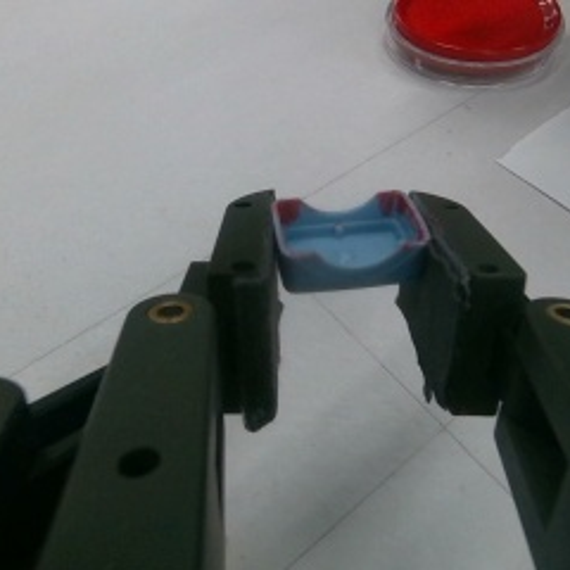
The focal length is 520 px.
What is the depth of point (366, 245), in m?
0.088
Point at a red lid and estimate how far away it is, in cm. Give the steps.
Location: (471, 29)
Edges: (397, 30), (559, 30)
Apparent size = 559 - 397 = 162 px
True size ≈ 7.1 cm
Distance = focal length · true size / apparent size = 520 · 7.1 / 162 = 22.8 cm
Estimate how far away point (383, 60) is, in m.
0.241
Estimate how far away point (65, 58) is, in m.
0.252
